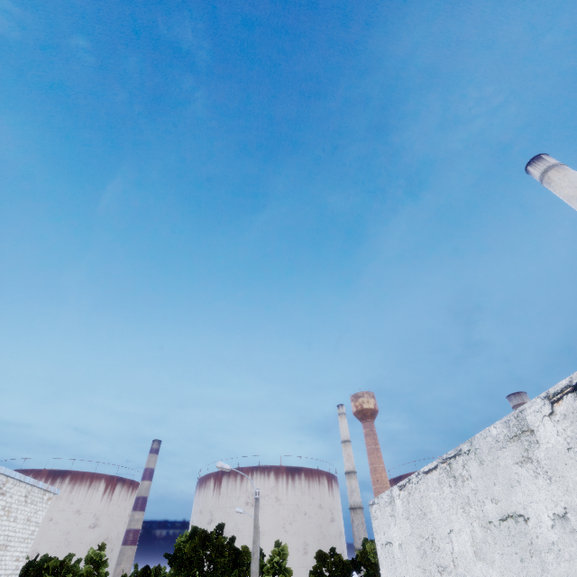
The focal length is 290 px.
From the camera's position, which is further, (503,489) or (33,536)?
(33,536)

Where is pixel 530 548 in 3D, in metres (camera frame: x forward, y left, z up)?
(5.55, -4.65, -5.00)

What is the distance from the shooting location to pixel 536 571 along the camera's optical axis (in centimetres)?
541

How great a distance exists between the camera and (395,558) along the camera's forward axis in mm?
11086

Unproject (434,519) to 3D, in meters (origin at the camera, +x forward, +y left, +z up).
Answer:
(8.67, -4.38, -6.95)

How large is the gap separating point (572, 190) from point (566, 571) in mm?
29068

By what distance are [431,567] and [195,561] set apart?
131 feet

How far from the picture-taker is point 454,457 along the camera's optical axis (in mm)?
7824

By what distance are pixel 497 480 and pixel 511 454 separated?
2.82 feet

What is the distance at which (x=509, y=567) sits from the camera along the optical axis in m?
5.99

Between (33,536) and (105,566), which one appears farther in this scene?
(105,566)

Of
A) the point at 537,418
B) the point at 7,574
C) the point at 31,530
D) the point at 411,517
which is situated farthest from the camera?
the point at 31,530

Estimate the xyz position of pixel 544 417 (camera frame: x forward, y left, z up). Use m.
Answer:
(5.34, -4.75, -2.40)

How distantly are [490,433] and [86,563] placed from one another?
53.4 metres

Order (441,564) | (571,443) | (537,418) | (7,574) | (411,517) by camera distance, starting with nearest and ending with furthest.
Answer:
1. (571,443)
2. (537,418)
3. (441,564)
4. (411,517)
5. (7,574)

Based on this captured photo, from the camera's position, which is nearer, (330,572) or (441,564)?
(441,564)

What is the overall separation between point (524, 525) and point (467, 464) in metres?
1.65

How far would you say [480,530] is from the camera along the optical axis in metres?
6.81

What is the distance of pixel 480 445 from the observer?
6.89 m

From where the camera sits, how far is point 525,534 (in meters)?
5.67

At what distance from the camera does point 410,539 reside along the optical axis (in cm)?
999

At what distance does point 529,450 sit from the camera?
563cm

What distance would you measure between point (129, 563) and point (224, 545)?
66.9 m
